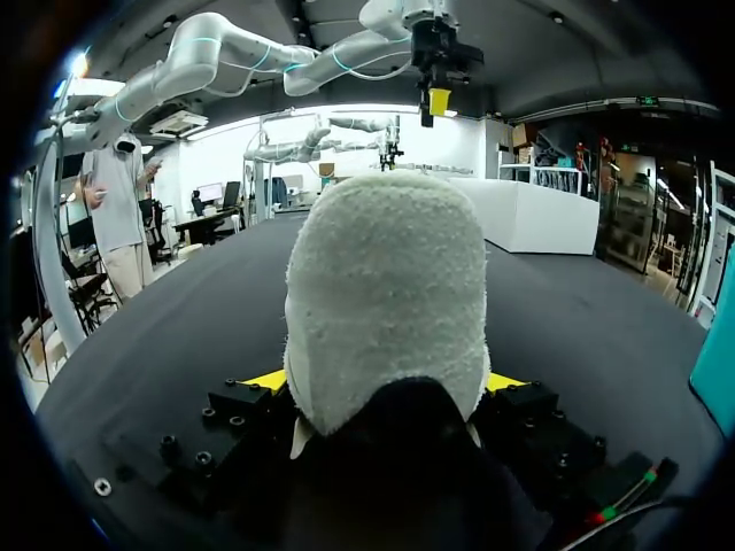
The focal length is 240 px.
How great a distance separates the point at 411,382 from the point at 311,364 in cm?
3.1

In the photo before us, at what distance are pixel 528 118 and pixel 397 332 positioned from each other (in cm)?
549.5

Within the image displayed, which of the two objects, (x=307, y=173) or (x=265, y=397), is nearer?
(x=265, y=397)

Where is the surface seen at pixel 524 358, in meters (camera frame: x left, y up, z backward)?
(-0.108, -0.059, -0.157)

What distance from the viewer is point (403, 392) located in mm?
62

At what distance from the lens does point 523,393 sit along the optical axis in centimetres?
7.2

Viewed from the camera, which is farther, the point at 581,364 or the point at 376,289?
the point at 581,364

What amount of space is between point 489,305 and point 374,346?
8.08 inches

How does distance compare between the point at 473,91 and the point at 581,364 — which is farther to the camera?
the point at 473,91

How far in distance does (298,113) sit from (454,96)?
124.06 inches

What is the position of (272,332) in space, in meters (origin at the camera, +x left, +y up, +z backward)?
(0.096, -0.043, -0.188)

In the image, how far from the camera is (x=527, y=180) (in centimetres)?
375.4

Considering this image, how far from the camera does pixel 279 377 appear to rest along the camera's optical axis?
97 millimetres

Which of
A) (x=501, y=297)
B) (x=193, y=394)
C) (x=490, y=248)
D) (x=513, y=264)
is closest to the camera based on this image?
(x=193, y=394)

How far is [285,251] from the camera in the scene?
1.362ft

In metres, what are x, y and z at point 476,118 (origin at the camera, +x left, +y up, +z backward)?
(-1.921, 3.442, -3.958)

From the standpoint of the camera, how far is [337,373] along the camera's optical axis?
0.220ft

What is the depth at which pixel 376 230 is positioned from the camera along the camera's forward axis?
0.211 ft

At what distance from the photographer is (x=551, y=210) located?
1.294 feet

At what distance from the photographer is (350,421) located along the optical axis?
0.06 meters

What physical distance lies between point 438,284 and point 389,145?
1.75 metres

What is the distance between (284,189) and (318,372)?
3758 mm

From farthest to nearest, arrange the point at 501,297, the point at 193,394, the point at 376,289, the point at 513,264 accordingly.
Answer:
the point at 513,264 → the point at 501,297 → the point at 193,394 → the point at 376,289
